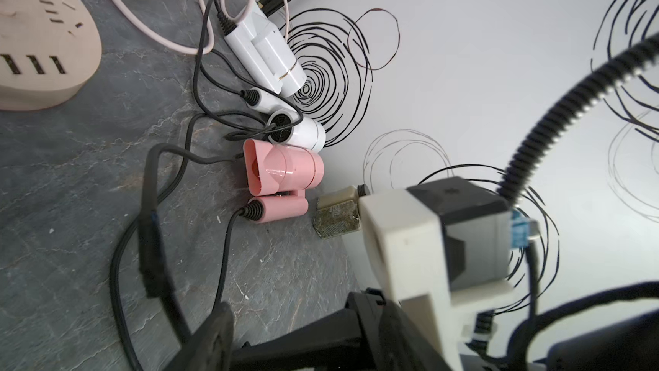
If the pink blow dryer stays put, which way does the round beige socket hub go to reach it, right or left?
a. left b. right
b
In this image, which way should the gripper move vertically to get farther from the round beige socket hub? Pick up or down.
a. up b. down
b
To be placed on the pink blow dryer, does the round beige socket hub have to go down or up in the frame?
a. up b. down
b
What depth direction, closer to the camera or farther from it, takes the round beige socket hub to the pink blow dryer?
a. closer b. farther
b
